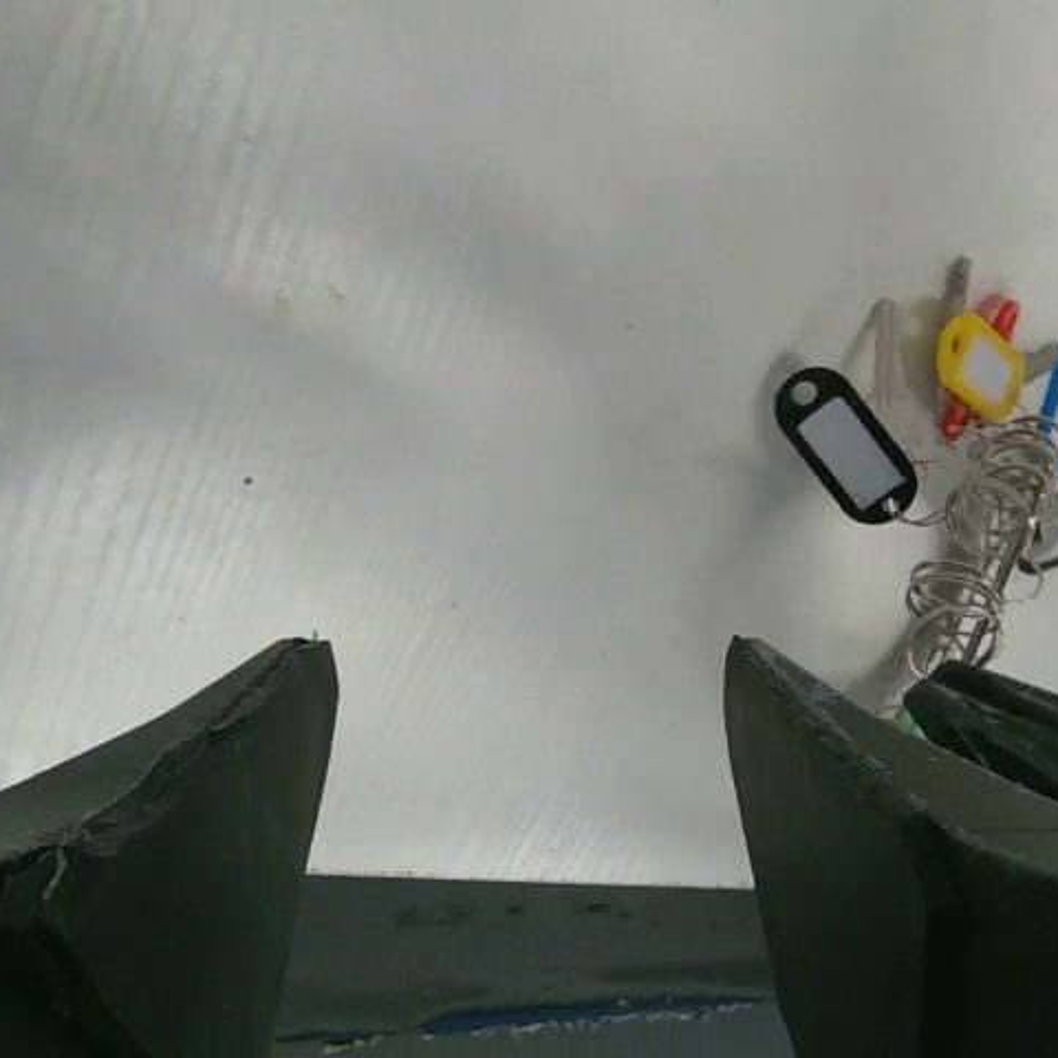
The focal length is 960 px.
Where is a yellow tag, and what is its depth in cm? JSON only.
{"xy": [979, 362], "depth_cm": 29.1}
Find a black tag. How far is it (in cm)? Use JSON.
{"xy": [829, 424], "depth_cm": 27.6}
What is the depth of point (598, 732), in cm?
29.8
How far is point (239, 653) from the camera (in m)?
0.23
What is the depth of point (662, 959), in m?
0.36
